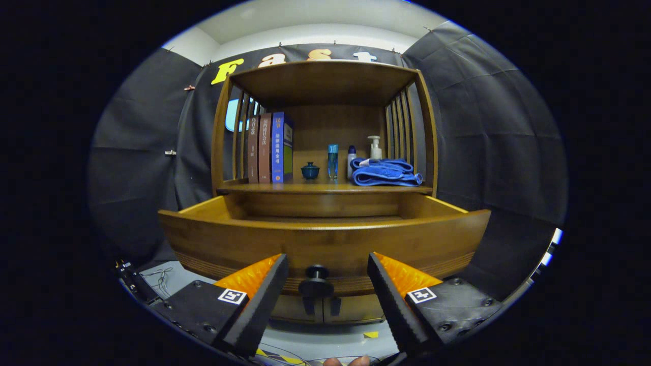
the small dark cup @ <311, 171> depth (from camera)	0.58 m
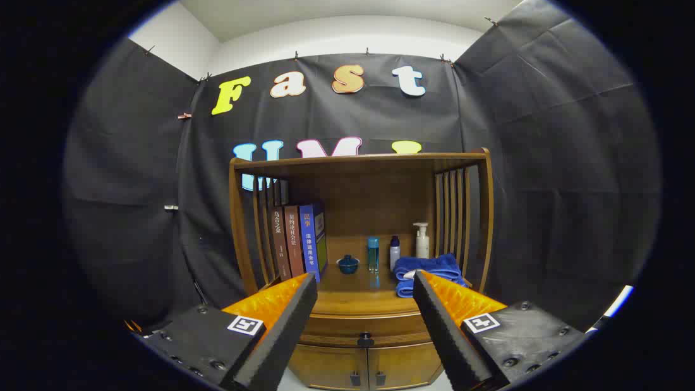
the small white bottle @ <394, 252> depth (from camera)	0.61 m
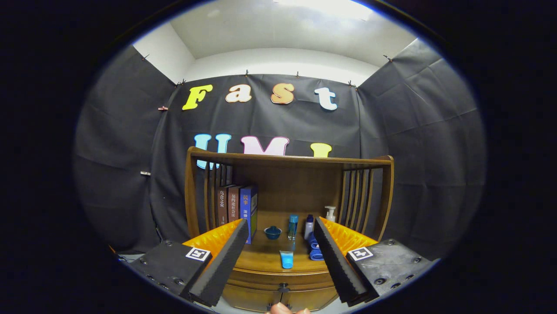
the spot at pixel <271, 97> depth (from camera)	1.08 m
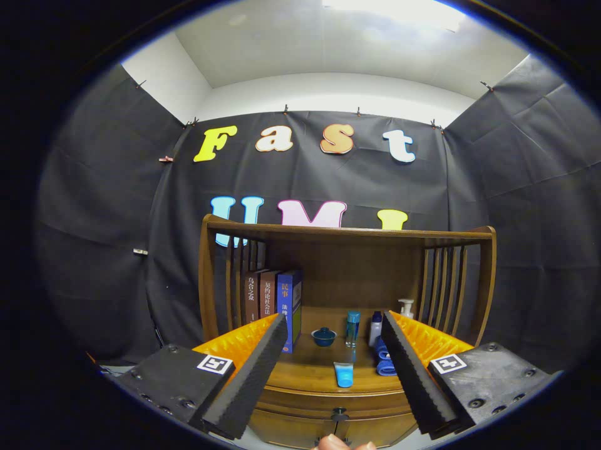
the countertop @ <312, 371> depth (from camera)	0.36 m
